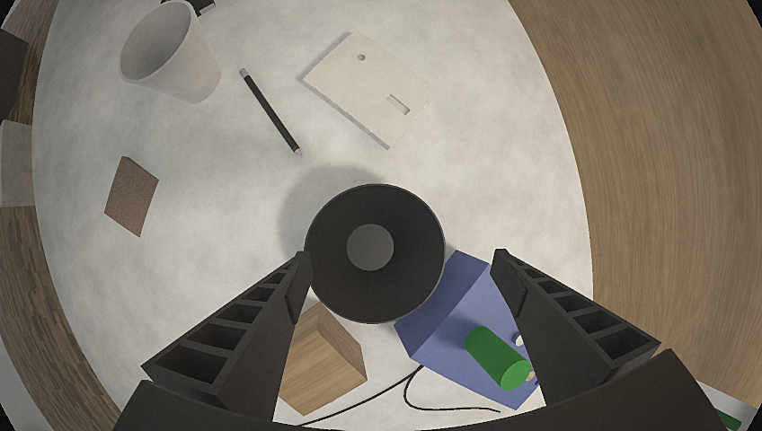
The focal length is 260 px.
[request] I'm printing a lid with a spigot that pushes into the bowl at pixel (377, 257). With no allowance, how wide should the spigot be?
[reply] approximately 0.114 m
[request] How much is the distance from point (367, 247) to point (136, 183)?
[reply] approximately 0.270 m
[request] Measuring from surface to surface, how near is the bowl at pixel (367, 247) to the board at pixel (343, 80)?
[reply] approximately 0.049 m
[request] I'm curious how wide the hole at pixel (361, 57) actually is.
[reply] approximately 0.008 m
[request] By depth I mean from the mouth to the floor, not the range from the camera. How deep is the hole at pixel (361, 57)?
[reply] approximately 0.005 m
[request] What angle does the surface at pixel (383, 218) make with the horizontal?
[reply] approximately 51 degrees
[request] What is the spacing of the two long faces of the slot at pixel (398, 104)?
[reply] approximately 0.008 m
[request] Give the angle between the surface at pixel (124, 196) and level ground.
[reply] approximately 12 degrees
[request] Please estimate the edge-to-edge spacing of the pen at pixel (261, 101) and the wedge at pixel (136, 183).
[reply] approximately 0.139 m
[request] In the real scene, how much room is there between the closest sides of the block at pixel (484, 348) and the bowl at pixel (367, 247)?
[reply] approximately 0.016 m
